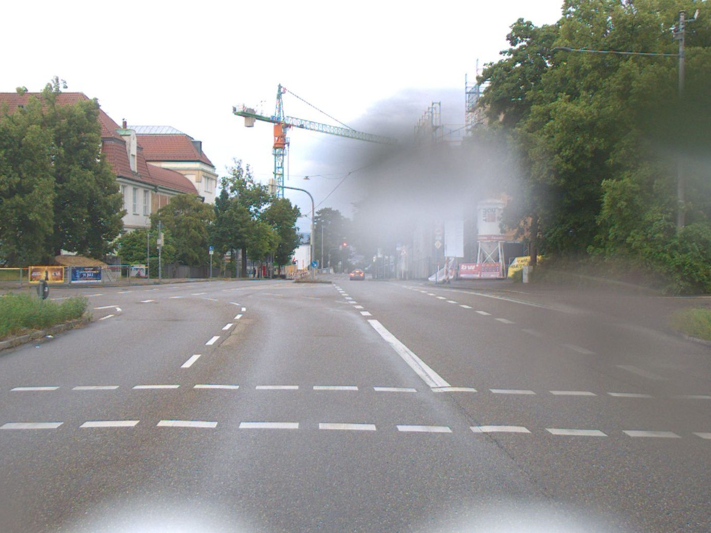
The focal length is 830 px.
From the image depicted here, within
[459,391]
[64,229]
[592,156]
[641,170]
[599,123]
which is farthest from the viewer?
[64,229]

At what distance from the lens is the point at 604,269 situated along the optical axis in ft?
126

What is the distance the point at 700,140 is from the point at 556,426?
33.0 m

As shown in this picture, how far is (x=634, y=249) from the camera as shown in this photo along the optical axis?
3645cm

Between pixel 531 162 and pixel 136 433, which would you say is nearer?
pixel 136 433

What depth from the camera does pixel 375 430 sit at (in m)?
7.35

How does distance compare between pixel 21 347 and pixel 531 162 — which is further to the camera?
pixel 531 162

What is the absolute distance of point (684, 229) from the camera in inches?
1328

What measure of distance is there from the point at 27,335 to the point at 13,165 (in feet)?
125

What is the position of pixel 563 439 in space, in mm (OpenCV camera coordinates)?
(1777, 1408, 7223)

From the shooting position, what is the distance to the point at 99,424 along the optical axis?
7382mm

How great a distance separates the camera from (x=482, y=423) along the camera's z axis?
309 inches

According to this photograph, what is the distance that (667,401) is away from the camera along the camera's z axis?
31.1ft

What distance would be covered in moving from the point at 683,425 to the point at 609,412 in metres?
0.72

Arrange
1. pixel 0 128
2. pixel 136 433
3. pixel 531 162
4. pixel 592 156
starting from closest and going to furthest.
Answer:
pixel 136 433, pixel 531 162, pixel 592 156, pixel 0 128

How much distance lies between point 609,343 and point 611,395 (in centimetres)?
669

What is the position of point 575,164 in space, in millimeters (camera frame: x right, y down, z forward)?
(10367, -4572, 39575)

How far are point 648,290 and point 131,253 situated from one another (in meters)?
44.6

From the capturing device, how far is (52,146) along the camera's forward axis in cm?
5939

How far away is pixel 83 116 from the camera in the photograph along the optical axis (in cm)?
5727

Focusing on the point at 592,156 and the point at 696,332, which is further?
the point at 592,156

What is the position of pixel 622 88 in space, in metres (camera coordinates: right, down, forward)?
(11.82, -7.54, 37.23)

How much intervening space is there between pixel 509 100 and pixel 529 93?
2.66 metres
